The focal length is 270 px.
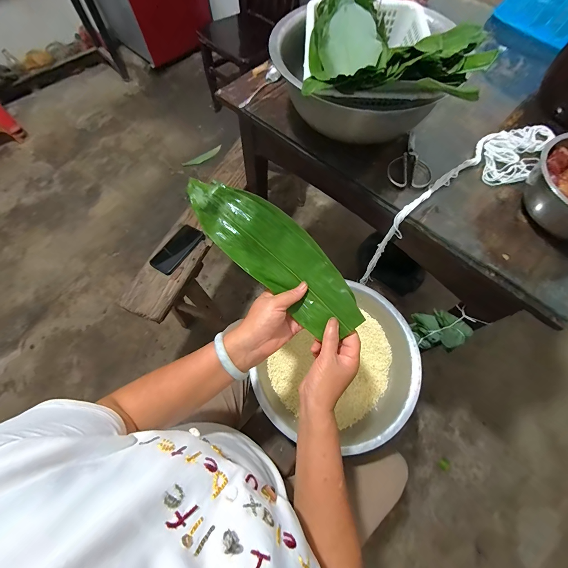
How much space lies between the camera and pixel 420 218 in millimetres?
466

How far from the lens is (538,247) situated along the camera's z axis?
445 millimetres

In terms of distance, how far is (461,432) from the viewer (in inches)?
40.70

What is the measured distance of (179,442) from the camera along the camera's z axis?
290 mm

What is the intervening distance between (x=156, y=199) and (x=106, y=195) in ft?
0.914

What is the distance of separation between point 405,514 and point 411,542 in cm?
7.0

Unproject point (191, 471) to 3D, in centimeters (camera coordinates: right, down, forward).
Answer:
(-8.9, 18.0, 25.5)

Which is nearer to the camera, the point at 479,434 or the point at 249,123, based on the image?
the point at 249,123

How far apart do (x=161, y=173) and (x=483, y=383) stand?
6.433ft

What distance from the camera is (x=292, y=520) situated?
287 mm

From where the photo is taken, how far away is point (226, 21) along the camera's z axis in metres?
1.551

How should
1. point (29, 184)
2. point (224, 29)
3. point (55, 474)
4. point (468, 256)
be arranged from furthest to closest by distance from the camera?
point (224, 29)
point (29, 184)
point (468, 256)
point (55, 474)

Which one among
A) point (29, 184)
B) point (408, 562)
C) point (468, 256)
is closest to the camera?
point (468, 256)

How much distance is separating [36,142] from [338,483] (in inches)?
89.10

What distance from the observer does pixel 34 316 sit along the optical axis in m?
1.217

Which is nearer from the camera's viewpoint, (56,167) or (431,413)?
(431,413)

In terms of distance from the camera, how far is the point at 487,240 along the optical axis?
0.454 metres

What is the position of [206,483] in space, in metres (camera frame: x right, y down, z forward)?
(-0.076, 0.196, 0.262)

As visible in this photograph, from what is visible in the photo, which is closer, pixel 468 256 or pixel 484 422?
pixel 468 256

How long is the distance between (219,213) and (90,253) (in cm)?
129.6

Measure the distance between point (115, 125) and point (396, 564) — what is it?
8.512 ft

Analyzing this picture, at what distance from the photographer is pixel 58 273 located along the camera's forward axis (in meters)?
1.259

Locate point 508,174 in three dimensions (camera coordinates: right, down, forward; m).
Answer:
(0.413, -0.202, 0.488)
